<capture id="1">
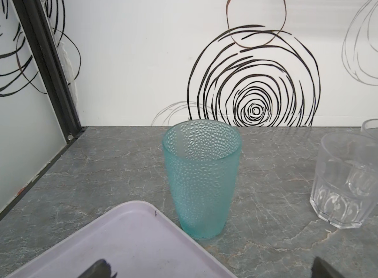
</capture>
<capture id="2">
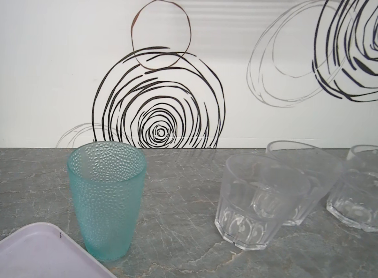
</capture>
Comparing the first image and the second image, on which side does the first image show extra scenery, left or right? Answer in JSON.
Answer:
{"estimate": "left"}
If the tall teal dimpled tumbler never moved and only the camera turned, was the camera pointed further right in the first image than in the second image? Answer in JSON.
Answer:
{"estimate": "no"}
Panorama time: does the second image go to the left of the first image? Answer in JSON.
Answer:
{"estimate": "no"}
